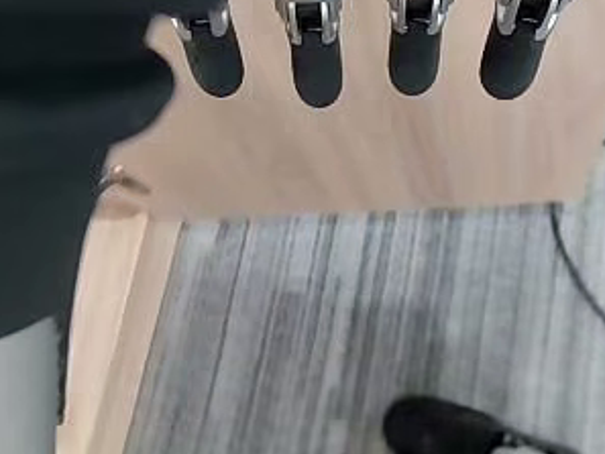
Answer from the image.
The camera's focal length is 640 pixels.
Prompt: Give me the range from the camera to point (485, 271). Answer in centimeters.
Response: 65.4

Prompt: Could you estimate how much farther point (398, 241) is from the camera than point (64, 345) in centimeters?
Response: 60.4

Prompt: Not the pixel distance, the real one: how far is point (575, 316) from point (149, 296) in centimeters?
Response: 43.1

